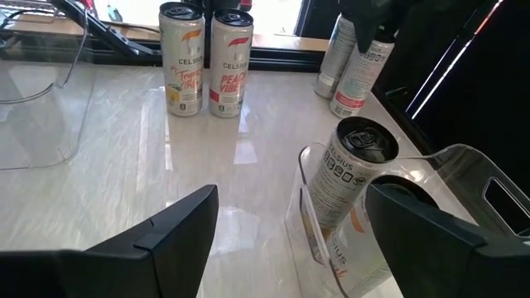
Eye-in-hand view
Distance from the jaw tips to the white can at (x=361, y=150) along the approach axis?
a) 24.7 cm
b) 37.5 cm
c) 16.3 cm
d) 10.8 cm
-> d
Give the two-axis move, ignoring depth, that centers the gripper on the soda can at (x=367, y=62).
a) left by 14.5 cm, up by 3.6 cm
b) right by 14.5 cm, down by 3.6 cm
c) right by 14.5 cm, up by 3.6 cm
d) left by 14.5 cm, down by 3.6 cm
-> c
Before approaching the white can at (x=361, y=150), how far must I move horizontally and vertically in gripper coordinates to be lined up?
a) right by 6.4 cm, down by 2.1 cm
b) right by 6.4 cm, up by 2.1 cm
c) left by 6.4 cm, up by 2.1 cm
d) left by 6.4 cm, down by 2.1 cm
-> a
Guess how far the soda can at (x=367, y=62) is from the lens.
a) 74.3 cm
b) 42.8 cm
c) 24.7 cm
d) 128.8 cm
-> b
